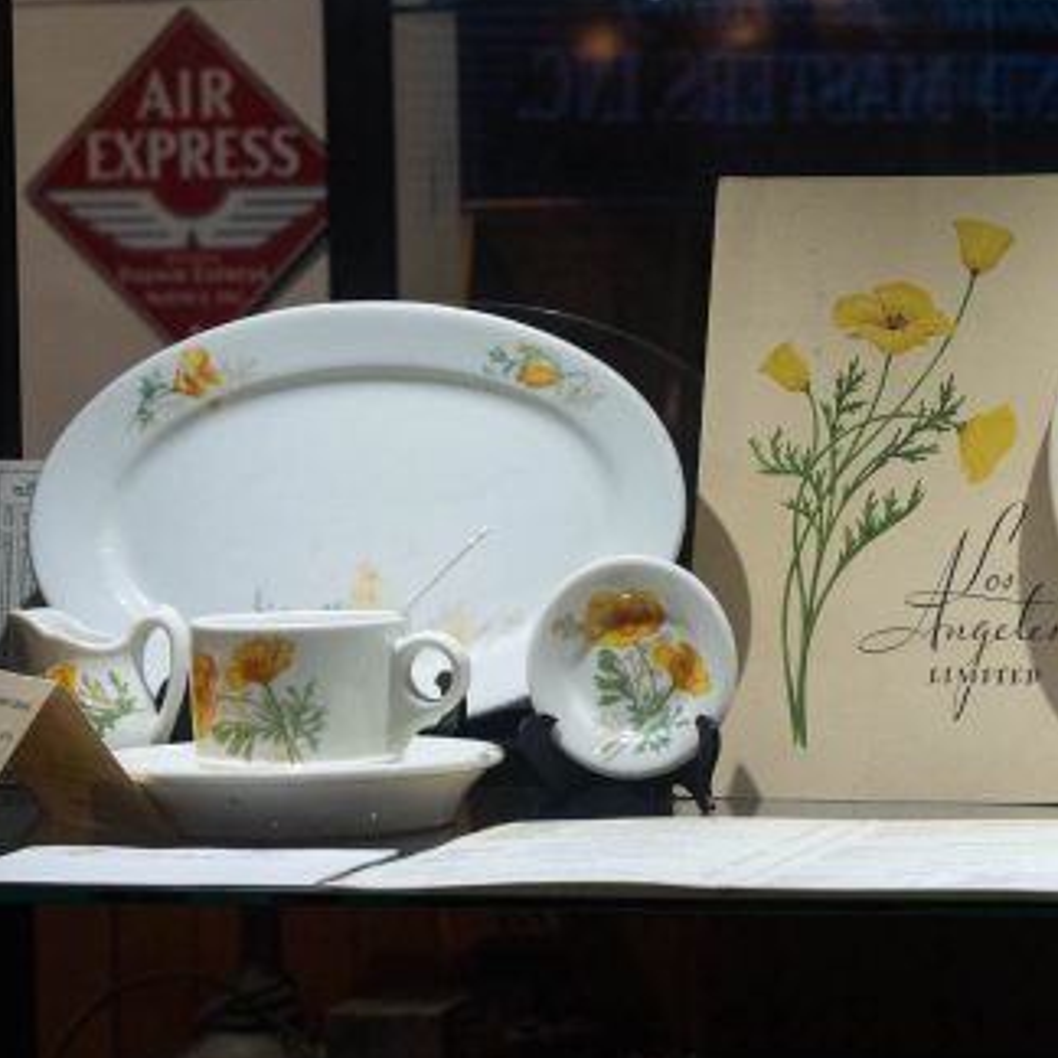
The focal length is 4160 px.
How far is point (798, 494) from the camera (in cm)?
182.8
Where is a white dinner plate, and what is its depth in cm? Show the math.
Location: (357, 478)
Opposite edges: (37, 491), (677, 465)
Size in pixels = sqrt((677 - 37)^2 + (491 - 465)^2) = 641 px
True size: about 28.3 cm
Distance = focal length * true size / size in pixels = 4160 * 28.3 / 641 = 183.7 cm
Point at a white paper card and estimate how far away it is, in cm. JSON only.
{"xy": [804, 857], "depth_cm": 162.3}
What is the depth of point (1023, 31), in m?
1.91
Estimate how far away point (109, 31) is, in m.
1.95
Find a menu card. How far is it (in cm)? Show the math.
Location: (899, 484)
Opposite edges: (899, 798), (906, 184)
Size in pixels = sqrt((906 - 899)^2 + (798 - 184)^2) = 614 px
True size: about 26.8 cm
Distance = focal length * true size / size in pixels = 4160 * 26.8 / 614 = 181.6 cm
